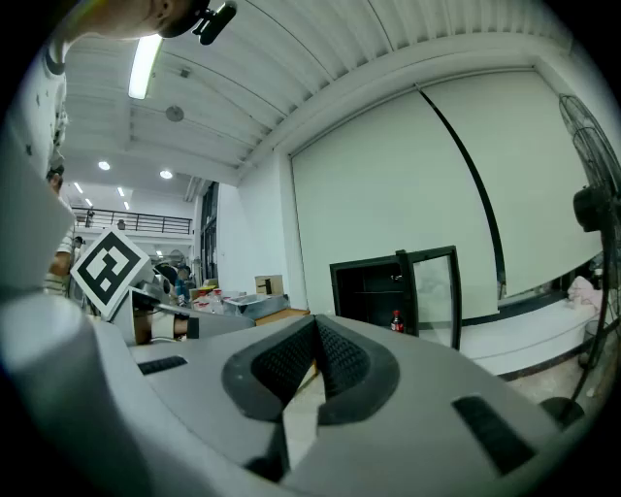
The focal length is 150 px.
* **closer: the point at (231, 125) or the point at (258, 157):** The point at (231, 125)
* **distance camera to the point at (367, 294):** 3 feet
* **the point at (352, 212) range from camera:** 4 feet
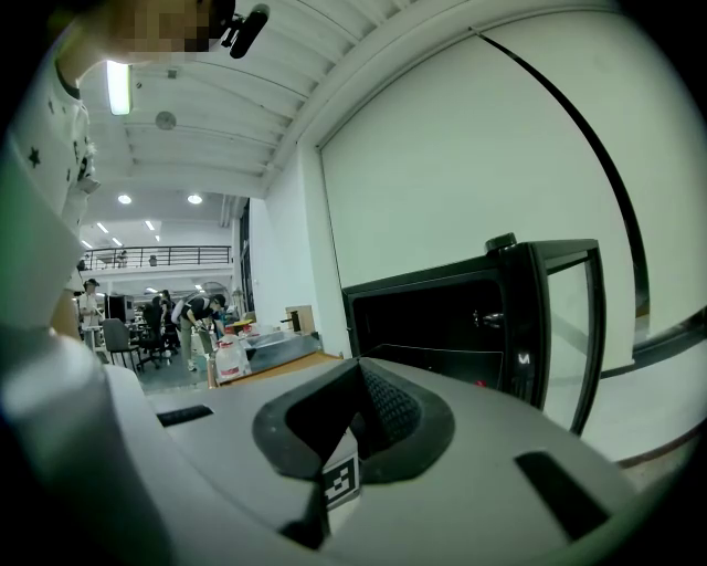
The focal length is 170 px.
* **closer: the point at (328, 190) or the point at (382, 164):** The point at (382, 164)
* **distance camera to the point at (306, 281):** 4 feet
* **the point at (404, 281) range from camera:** 1 foot
